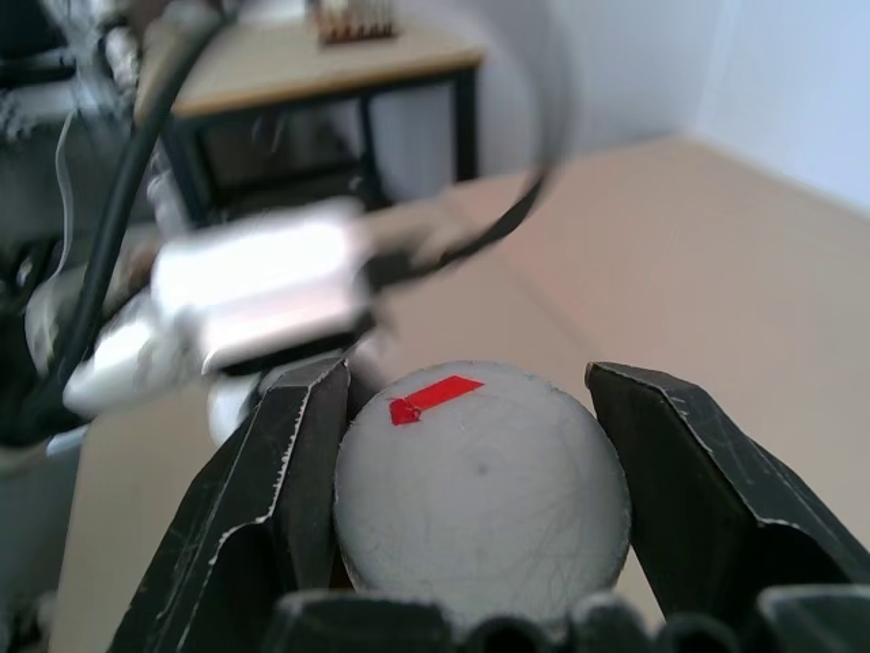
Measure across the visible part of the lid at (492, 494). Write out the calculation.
True size: about 4.4 cm
Edge pixels: (335, 494), (628, 494)
Size in pixels = 628 - 335 = 293 px
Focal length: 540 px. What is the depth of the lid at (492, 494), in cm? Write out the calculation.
Depth = focal length * true size / size in pixels = 540 * 4.4 / 293 = 8.1 cm
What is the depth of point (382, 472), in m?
0.081
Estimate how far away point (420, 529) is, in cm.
7.4
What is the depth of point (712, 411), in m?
0.071
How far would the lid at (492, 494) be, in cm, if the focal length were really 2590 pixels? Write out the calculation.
Depth = focal length * true size / size in pixels = 2590 * 4.4 / 293 = 38.9 cm
